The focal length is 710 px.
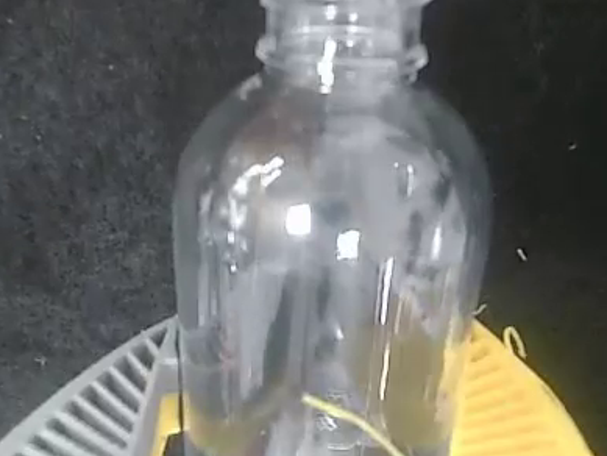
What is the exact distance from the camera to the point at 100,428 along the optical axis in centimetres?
9.8

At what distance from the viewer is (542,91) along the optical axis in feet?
0.416

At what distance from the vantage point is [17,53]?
12.0 cm

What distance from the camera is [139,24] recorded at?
4.70 inches

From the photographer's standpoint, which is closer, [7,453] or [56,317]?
[7,453]

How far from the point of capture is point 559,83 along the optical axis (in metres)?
0.127

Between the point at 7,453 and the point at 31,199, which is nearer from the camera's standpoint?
the point at 7,453

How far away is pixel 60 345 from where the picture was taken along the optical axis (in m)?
0.144

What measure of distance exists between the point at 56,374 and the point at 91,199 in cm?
4.1

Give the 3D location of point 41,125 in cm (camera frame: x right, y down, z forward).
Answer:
(-4.7, -1.8, 12.5)

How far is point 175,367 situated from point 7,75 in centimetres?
5.8

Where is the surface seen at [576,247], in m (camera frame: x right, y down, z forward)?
(0.053, 0.004, 0.141)

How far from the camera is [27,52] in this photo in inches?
4.71

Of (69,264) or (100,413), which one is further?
(69,264)

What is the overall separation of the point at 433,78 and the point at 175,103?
45 mm

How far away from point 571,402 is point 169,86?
109mm

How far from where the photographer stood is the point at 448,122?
12.5cm

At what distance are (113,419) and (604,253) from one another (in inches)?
3.87

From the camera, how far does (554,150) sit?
0.132m

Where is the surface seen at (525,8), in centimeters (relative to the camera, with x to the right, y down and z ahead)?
(3.7, -3.6, 12.1)

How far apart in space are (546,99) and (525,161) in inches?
0.46
